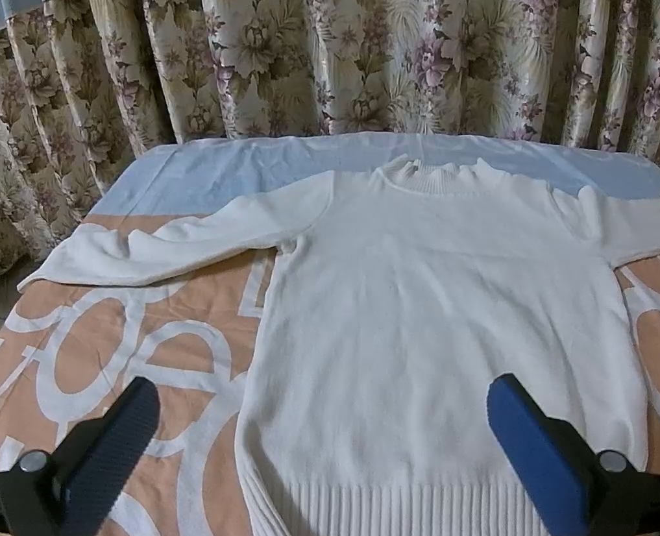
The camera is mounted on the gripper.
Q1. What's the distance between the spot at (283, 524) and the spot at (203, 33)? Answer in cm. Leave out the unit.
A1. 93.1

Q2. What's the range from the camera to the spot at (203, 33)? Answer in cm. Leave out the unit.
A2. 77.0

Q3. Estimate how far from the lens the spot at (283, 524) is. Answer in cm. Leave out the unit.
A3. 22.3

